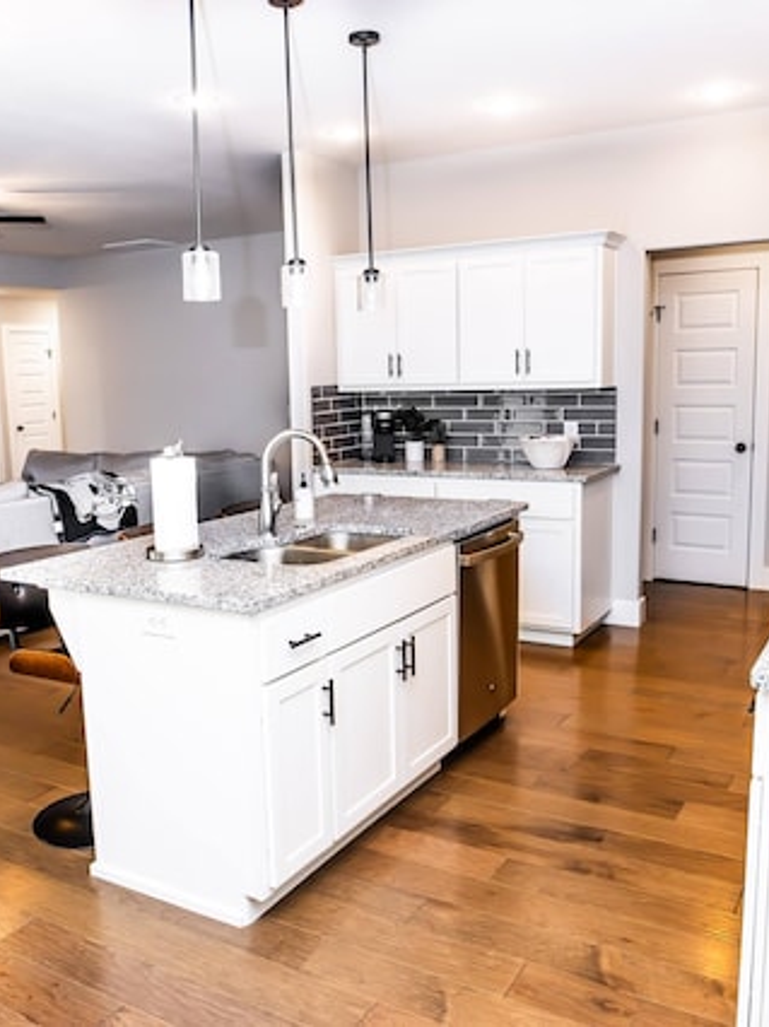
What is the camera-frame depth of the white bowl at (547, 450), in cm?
500.0
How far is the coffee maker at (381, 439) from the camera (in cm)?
553.5
